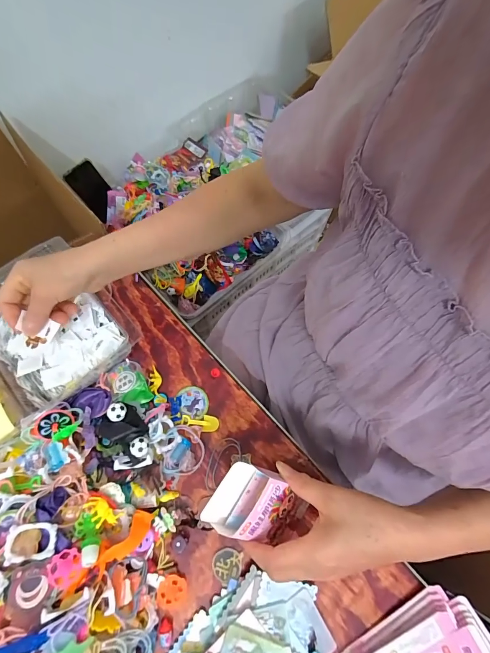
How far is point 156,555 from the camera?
0.37 m

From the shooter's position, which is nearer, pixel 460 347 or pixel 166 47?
pixel 460 347

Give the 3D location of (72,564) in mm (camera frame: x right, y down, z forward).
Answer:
(-167, 229, 311)

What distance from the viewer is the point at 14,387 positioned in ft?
1.29

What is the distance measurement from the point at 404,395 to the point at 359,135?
0.19m

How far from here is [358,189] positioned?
222mm

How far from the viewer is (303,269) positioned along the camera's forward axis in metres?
0.50

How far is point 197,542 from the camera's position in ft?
1.22

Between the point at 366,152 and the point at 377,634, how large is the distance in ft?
1.52

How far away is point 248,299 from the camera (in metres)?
0.58

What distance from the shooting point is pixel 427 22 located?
17.1 cm

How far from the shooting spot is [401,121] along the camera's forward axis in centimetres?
19.1

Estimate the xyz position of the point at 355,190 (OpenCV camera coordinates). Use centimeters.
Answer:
(7.8, -9.7, 22.5)

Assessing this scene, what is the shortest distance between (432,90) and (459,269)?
106 millimetres

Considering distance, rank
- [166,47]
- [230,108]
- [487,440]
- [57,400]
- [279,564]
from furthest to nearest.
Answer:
[230,108]
[166,47]
[57,400]
[279,564]
[487,440]

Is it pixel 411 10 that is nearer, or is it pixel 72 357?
pixel 411 10

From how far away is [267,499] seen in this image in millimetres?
313

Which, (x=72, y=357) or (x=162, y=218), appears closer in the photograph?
(x=162, y=218)

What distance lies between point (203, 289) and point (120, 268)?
0.37 m

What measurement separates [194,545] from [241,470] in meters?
0.14

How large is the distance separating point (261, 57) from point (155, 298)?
92.5 cm

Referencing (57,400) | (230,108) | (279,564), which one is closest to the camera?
(279,564)

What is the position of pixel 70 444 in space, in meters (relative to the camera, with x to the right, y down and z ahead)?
(-0.204, 0.136, 0.368)
